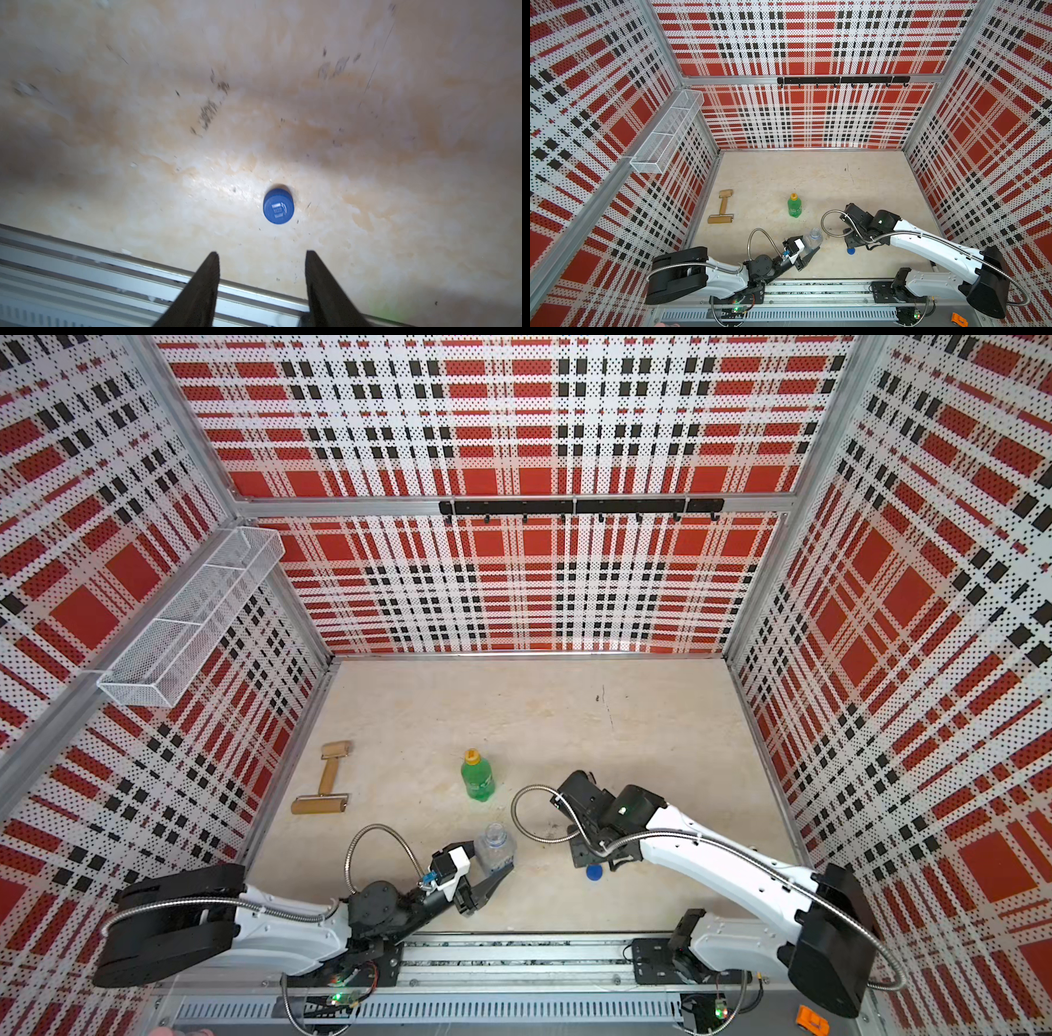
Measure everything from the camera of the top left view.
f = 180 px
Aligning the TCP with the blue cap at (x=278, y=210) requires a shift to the right.
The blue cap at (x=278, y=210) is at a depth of 181 millimeters.
